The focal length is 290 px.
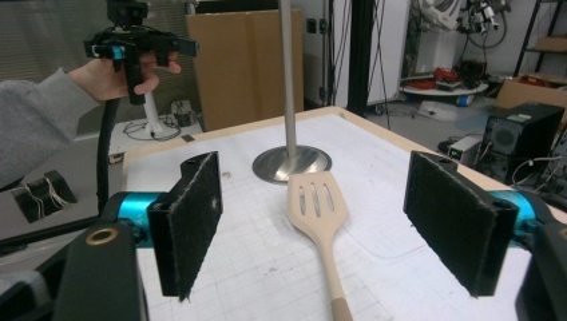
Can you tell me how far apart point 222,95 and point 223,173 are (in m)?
1.584

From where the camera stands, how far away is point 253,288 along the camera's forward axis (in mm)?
305

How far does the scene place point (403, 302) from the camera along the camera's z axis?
10.82 inches

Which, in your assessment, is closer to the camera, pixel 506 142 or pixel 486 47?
pixel 506 142

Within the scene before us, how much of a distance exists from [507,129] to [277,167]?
4.687 ft

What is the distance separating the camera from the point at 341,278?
1.010 feet

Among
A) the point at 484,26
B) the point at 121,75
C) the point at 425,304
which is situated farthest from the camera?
the point at 484,26

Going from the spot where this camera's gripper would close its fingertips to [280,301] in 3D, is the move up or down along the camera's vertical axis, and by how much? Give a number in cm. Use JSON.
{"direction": "down", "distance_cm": 13.2}

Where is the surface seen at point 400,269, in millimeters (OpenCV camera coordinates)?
(127, 117, 310)

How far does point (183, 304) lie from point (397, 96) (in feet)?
9.381

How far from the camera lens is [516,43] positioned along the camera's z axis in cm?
276.3

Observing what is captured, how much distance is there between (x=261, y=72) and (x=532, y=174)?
5.532ft

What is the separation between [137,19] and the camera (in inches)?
16.90

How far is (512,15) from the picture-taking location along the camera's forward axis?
2726 mm

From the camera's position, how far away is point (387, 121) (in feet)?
7.949

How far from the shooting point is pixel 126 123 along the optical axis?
8.058ft

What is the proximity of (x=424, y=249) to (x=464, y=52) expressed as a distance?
11.675ft

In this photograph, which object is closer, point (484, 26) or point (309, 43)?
point (309, 43)

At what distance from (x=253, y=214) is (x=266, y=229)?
4.0 centimetres

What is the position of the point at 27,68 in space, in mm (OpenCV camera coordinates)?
(-1947, -702, 2199)

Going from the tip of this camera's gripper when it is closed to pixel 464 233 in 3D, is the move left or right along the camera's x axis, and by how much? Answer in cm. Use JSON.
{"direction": "right", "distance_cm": 3.4}

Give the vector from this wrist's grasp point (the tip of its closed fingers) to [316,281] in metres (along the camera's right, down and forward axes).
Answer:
(0.026, 0.119, 0.194)

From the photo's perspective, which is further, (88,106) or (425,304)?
(88,106)

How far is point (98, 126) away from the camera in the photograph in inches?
98.10

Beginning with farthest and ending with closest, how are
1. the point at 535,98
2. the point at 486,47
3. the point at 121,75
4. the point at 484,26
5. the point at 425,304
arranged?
the point at 486,47, the point at 484,26, the point at 535,98, the point at 121,75, the point at 425,304

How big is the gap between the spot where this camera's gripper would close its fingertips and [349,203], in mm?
325

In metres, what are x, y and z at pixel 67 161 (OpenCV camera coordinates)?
(-1.579, 0.002, 2.113)
